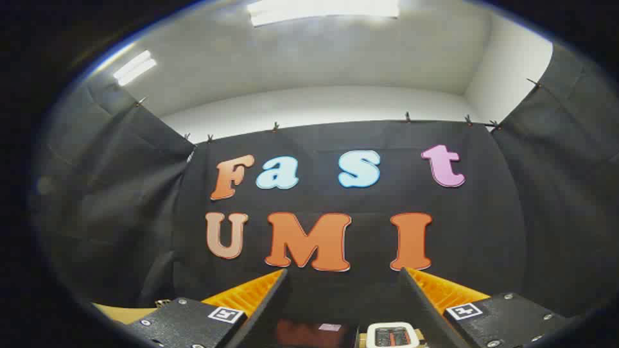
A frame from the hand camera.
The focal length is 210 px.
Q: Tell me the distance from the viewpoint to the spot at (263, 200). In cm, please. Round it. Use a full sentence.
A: The spot at (263, 200) appears at a camera distance of 123 cm.
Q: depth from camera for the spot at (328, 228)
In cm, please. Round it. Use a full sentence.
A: From where the picture was taken, the spot at (328, 228) is about 102 cm away.
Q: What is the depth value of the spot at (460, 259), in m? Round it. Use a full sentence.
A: The camera is separated from the spot at (460, 259) by 0.72 m.
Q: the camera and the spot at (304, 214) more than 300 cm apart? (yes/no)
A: no
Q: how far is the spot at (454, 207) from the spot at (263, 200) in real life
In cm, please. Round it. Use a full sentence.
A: The 3D distance between the spot at (263, 200) and the spot at (454, 207) comes to 107 cm.
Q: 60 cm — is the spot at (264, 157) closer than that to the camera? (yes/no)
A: no
